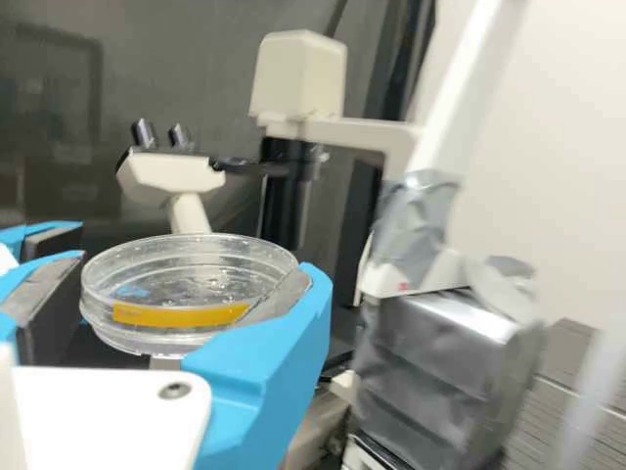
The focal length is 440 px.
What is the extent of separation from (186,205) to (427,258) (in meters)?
0.313

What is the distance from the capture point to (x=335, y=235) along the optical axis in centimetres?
114.9

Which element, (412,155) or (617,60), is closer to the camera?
(412,155)

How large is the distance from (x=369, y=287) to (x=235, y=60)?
649 mm

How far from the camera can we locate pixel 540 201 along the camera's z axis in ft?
2.800

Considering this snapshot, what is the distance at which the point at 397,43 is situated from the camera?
43.57 inches

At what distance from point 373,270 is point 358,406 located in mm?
118

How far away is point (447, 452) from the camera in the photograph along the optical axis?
0.954 feet

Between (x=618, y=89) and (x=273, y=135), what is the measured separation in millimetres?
675

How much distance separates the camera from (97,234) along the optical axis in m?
0.733

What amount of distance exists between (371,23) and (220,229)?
0.593m

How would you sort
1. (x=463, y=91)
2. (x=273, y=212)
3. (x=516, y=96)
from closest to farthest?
(x=463, y=91)
(x=273, y=212)
(x=516, y=96)

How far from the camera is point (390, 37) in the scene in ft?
3.556

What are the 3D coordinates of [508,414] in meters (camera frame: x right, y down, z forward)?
(0.143, 0.132, 0.326)

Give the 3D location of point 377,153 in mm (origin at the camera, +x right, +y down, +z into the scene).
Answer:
(48, -61, 330)

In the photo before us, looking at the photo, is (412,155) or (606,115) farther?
(606,115)

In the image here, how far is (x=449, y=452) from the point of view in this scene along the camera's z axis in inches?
11.42

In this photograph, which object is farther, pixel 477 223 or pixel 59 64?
pixel 477 223

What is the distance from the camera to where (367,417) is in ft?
1.106

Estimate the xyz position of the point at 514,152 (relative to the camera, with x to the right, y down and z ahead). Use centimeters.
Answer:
(40.2, -16.4, 88.6)

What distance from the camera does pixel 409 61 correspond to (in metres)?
1.097

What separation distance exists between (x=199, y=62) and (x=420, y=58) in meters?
0.577

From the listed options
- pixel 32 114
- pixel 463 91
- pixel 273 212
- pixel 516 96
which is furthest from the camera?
pixel 516 96
